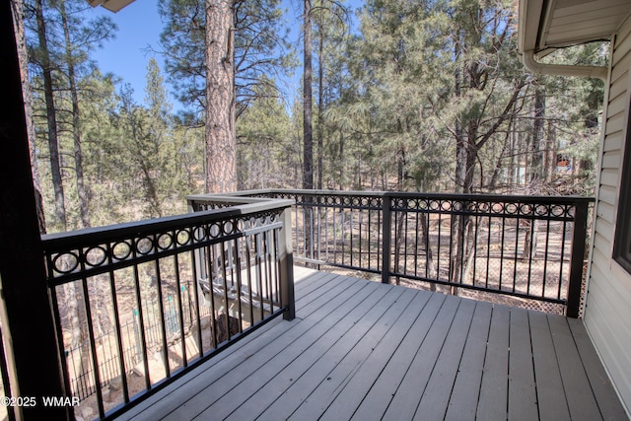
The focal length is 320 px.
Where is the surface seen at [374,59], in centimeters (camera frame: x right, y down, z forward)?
(138, -355, 743)

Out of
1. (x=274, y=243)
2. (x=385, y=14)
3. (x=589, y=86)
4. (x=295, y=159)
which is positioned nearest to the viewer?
(x=274, y=243)

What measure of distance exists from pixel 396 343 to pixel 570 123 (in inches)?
245

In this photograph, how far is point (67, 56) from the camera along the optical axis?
722cm

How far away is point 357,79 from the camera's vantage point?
26.4 ft

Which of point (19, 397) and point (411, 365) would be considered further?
point (411, 365)

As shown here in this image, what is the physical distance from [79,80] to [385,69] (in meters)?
7.76

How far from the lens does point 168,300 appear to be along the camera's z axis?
12422 mm

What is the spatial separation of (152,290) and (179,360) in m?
6.61

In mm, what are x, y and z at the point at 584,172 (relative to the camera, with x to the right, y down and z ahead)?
(5137, -735, 6031)

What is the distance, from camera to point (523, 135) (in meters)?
8.17

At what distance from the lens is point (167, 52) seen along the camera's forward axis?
778 centimetres

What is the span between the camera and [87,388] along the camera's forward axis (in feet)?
26.6

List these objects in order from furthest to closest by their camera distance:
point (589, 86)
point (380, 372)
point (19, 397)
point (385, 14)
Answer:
point (385, 14) > point (589, 86) > point (380, 372) > point (19, 397)

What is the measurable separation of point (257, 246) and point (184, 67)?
7061 millimetres

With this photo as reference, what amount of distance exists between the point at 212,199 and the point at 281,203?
95cm

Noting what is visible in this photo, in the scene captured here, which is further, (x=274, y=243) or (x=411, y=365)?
(x=274, y=243)

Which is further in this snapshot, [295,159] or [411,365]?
[295,159]

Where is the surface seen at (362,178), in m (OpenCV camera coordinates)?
(1.66, -1.12, 11.20)

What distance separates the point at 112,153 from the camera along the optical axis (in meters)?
10.5

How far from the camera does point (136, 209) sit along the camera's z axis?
1205 cm

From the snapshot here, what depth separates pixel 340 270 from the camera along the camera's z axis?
39.2 feet

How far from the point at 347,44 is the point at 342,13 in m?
0.70
